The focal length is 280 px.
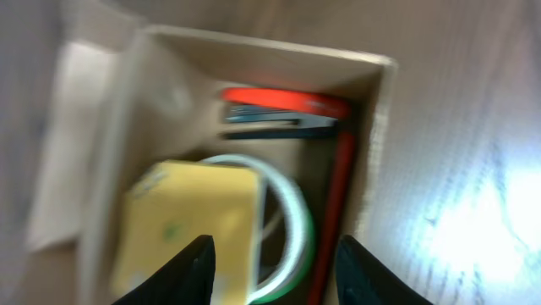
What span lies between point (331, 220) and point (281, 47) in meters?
0.127

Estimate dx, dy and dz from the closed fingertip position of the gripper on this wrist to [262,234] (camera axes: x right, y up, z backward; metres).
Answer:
(-0.008, -0.036, -0.140)

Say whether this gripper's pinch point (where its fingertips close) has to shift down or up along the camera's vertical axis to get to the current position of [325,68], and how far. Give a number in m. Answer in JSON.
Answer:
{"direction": "up", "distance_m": 0.080}

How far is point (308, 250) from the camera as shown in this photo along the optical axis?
176 millimetres

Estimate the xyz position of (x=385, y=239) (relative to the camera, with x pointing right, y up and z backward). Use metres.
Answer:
(0.090, -0.068, -0.218)

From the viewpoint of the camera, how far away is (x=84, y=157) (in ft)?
0.851

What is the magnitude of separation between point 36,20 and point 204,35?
11.08 inches

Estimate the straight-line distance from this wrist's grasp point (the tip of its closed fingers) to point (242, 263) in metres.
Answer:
0.059

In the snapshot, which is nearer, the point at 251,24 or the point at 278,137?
the point at 278,137

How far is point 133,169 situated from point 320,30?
0.600 ft

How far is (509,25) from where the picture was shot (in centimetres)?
20.5

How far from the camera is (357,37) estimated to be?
0.746ft

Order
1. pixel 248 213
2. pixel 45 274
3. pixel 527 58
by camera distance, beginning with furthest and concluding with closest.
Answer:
pixel 45 274, pixel 527 58, pixel 248 213

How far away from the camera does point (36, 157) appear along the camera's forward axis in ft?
0.962

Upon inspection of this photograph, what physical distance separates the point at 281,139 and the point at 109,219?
0.131m

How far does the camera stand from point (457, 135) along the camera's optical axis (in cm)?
20.9

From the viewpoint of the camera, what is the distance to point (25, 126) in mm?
298

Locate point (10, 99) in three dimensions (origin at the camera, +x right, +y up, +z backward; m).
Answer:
(-0.292, 0.060, -0.303)

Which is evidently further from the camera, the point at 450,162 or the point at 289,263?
the point at 450,162

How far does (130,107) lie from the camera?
0.159 m

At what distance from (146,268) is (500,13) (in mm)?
304

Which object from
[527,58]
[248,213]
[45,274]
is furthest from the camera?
[45,274]

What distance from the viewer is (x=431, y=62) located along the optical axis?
215 millimetres

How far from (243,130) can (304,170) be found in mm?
63

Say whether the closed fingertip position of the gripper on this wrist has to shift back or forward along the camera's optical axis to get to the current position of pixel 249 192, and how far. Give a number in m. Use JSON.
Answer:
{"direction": "forward", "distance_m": 0.051}

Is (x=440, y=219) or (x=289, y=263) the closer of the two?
(x=289, y=263)

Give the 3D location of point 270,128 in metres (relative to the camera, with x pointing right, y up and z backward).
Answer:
(-0.002, 0.021, -0.229)
